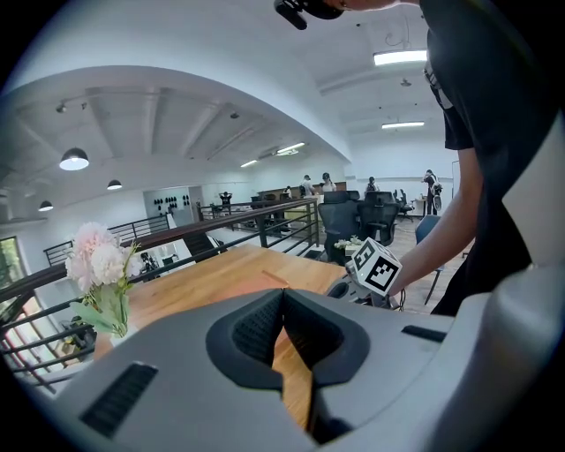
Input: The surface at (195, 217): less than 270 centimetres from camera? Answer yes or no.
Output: no
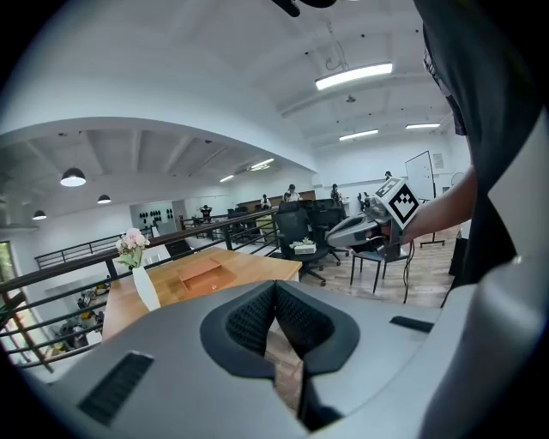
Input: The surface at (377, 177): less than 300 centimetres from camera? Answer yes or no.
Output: no
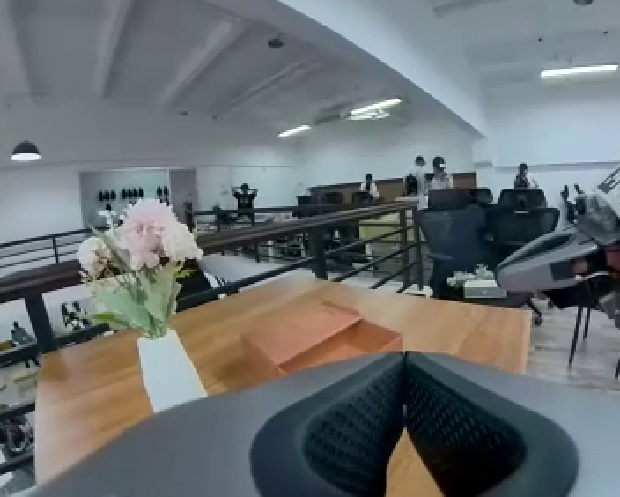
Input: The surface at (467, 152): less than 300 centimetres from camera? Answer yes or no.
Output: no
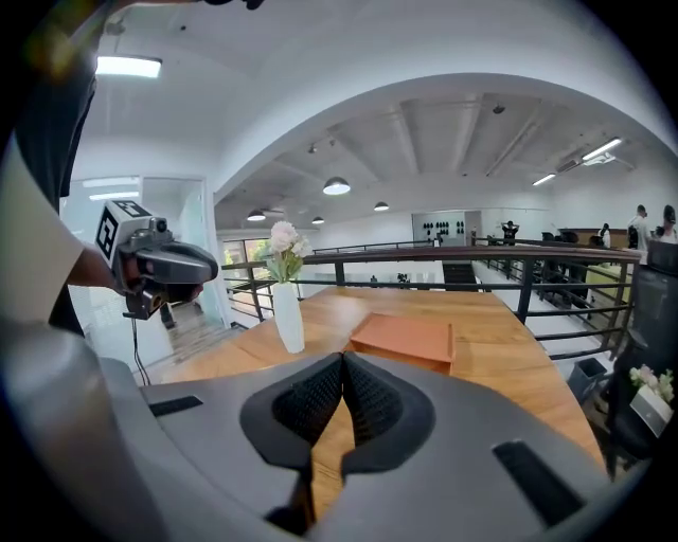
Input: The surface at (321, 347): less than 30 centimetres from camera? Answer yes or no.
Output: no
